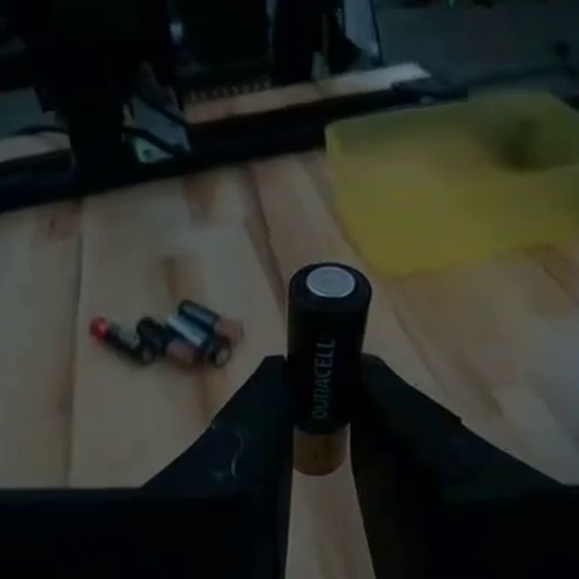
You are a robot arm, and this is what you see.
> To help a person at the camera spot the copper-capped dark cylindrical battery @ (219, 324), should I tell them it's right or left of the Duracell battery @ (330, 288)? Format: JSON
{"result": "left"}
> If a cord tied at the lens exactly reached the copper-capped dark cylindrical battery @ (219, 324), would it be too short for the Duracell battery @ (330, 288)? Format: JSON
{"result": "no"}
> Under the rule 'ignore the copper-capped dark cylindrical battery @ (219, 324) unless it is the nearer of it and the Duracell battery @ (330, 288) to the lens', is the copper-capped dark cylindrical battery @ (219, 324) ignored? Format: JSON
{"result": "yes"}
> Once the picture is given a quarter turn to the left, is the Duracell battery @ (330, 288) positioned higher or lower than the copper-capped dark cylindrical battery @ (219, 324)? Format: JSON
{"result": "higher"}
